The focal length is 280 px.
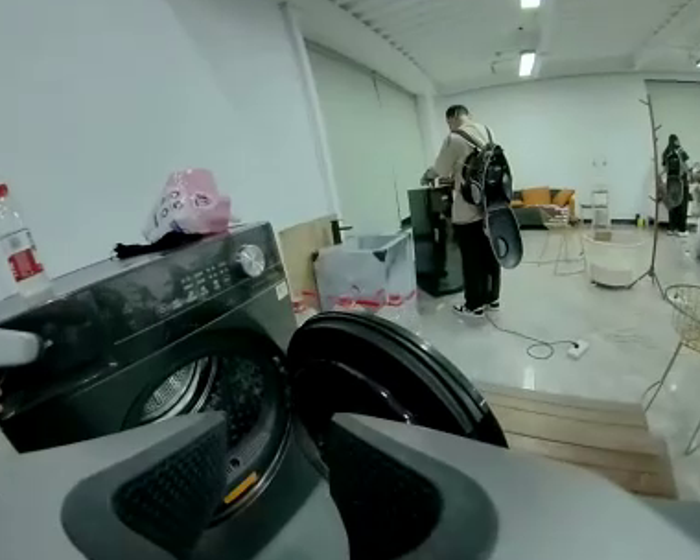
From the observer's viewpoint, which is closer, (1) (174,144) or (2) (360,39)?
(1) (174,144)

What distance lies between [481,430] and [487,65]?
5.298 metres

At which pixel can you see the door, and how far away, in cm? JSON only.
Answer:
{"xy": [404, 371], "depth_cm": 34.4}

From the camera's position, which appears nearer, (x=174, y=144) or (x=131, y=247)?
(x=131, y=247)

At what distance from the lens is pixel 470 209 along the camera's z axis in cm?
206.1

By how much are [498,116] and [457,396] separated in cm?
565.1

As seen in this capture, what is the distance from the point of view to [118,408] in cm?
30.1

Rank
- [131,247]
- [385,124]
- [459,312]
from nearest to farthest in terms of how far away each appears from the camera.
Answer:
[131,247], [459,312], [385,124]

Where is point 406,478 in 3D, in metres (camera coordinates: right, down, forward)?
(0.019, 0.056, 0.072)

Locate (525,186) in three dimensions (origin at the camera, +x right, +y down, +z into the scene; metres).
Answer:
(3.096, -1.557, 4.544)

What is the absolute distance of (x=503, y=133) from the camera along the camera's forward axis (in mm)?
4458

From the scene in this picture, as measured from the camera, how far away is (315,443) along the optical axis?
0.584m

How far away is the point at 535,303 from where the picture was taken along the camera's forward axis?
238.0 centimetres

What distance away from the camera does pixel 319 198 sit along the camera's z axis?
199.0cm

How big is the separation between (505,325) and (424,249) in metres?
1.081

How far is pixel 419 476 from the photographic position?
6.9cm

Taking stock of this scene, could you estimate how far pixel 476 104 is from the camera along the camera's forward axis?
4493mm

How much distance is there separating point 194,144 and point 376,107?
2.763 metres
